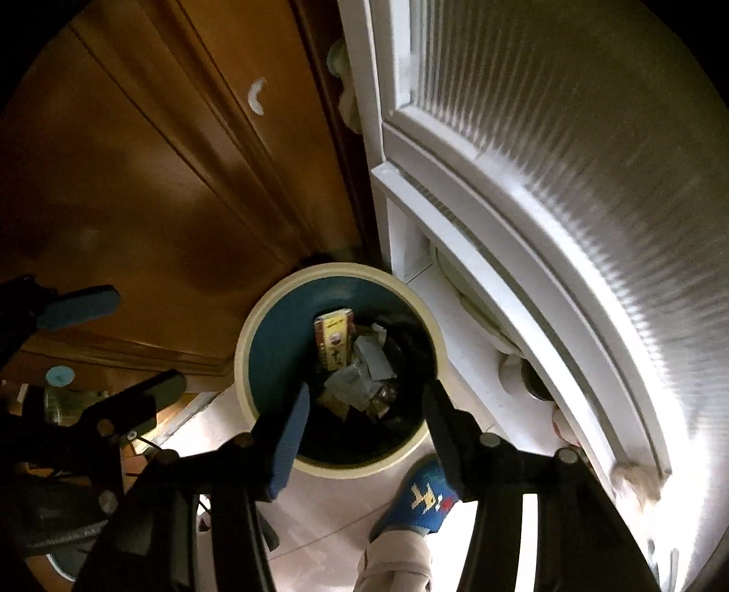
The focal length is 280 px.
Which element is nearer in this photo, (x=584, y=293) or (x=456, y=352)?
(x=584, y=293)

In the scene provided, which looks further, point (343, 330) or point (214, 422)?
point (214, 422)

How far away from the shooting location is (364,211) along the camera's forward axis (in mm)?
308

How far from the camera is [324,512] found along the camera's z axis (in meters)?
0.459

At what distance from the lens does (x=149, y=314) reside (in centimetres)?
20.7

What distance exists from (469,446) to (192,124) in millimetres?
207

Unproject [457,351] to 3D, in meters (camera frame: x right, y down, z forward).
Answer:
(0.139, 0.059, 0.406)

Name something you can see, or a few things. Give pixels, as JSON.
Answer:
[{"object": "white ribbed-glass door", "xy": [570, 182]}]

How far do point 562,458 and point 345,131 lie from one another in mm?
245

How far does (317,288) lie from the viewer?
34.6 centimetres

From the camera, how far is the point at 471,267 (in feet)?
0.454

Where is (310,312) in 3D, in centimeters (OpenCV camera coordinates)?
(-7.9, -0.1, 39.5)

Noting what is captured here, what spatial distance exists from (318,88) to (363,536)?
26.72 inches

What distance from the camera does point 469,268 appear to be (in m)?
0.139

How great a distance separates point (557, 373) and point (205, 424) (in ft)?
2.170

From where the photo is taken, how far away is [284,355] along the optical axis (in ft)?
1.305

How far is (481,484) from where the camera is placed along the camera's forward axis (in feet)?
0.202

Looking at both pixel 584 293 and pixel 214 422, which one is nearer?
pixel 584 293
